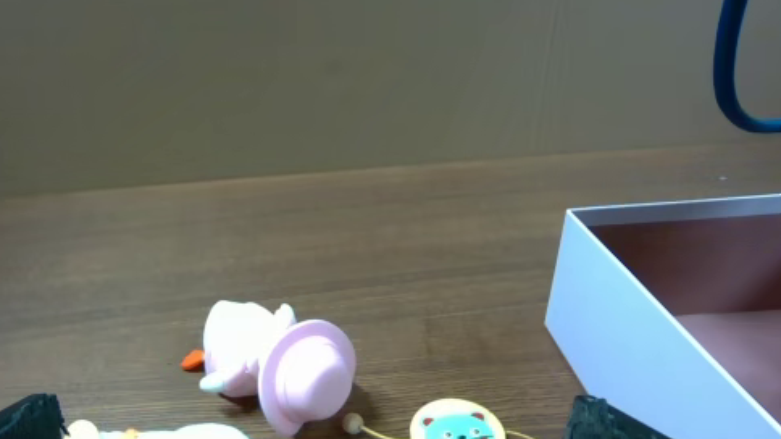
Operator: Sweeping a sheet leftward across the whole view, which ends up covered first: the pink hatted toy @ (281, 367) or the yellow cat-face rattle @ (459, 438)?
Robot: the yellow cat-face rattle
Operator: If this shot were displayed mirrored, like a selfie preview, is the yellow cat-face rattle @ (459, 438) on the right or left of the pink hatted toy @ (281, 367)?
Robot: left
